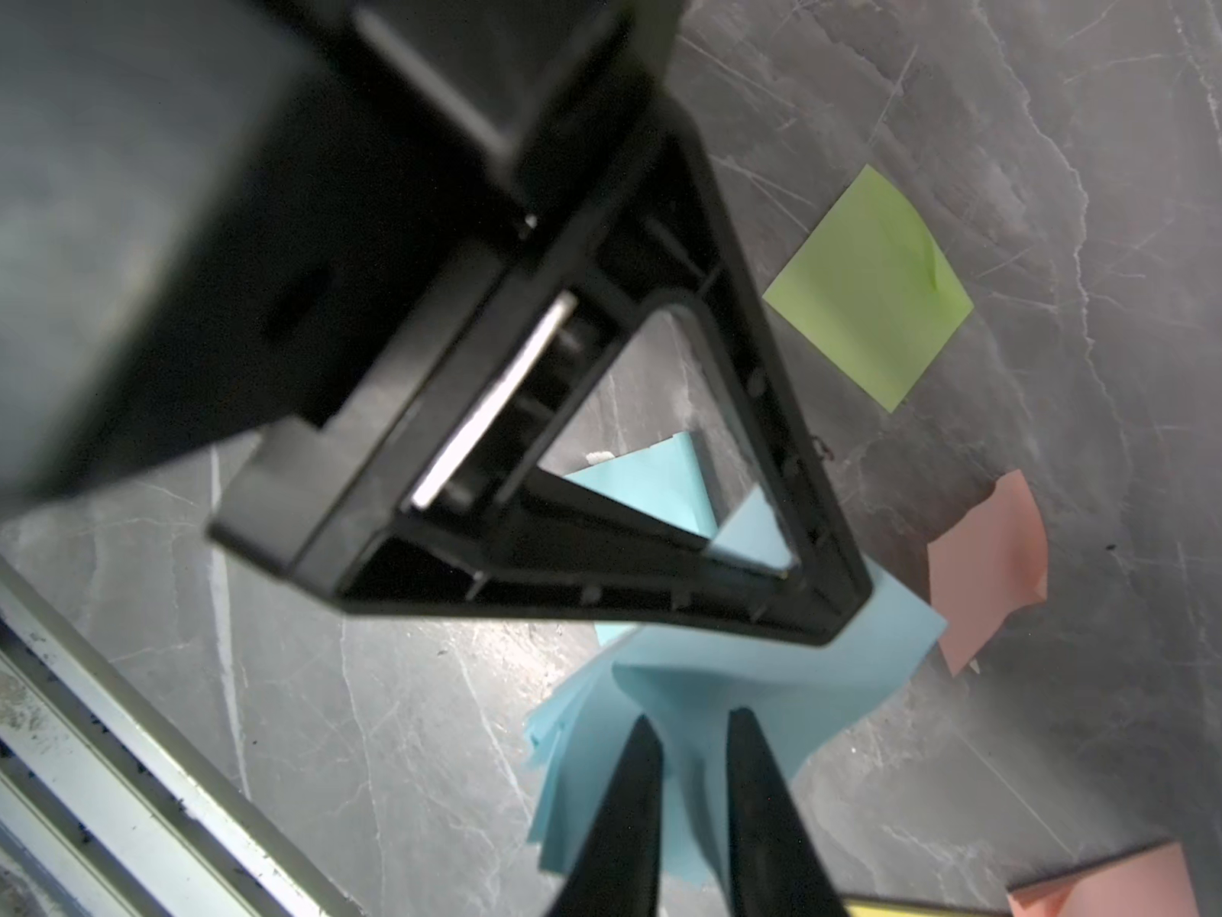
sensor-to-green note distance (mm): 227
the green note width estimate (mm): 75
